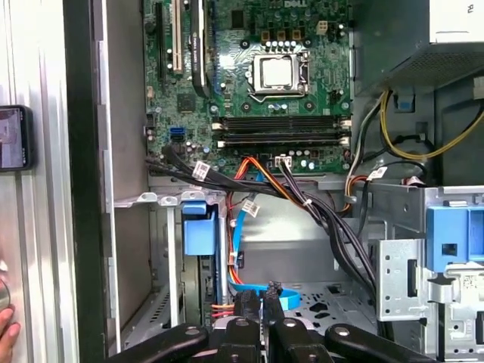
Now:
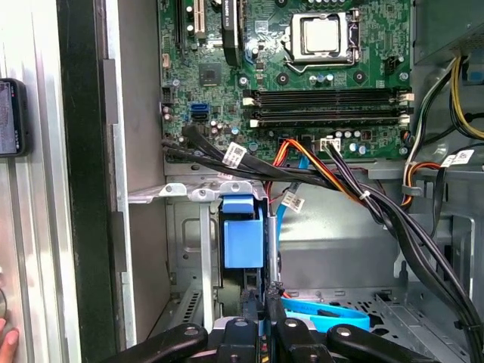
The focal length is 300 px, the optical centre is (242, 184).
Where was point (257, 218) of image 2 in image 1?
[209, 218]
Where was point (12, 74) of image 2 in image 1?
[21, 101]
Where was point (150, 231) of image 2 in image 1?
[134, 232]
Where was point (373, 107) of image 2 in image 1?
[320, 131]
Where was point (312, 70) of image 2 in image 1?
[270, 100]
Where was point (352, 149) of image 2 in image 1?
[303, 165]
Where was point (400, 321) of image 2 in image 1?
[339, 306]
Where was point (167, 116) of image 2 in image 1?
[150, 138]
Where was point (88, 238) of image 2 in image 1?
[84, 232]
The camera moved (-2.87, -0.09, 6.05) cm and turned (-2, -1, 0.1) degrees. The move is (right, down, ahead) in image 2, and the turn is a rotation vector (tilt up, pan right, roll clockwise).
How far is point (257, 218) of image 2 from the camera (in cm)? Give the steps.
Same point in image 1: (209, 218)
Lens distortion: small
With the camera's turn undone = (209, 218) rotated by (2, 1, -0.1) degrees = (214, 207)
Parallax in x = 214 - 257 = -43 px
Pixels from centre = 214 - 242 = -28 px
Depth = (focal length * move right - pixels from centre * move ahead) / parallax = (300 * (-2.87) - (-28) * 6.05) / (-43) = (-861 - (-169.4)) / (-43) = -691.6 / (-43) = 16.1 cm
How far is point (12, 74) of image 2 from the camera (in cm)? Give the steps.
Same point in image 1: (21, 101)
Lens distortion: small
With the camera's turn undone = (21, 101) rotated by (2, 1, -0.1) degrees = (27, 91)
Parallax in y = 91 - 74 = 17 px
Pixels from centre = 91 - 184 = -93 px
Depth = (focal length * move down - pixels from centre * move ahead) / parallax = (300 * (-0.09) - (-93) * 6.05) / 17 = (-27 - (-562.65)) / 17 = 535.65 / 17 = 31.5 cm
